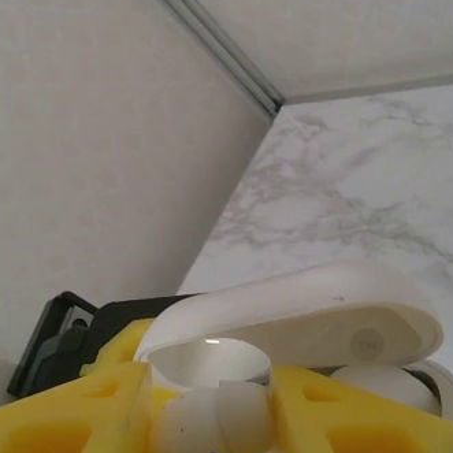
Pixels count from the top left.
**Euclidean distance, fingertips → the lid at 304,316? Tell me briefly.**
The distance from the fingertips to the lid at 304,316 is 2.0 centimetres.

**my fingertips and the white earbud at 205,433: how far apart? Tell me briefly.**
The Euclidean distance from the gripper fingertips to the white earbud at 205,433 is 1.1 centimetres.

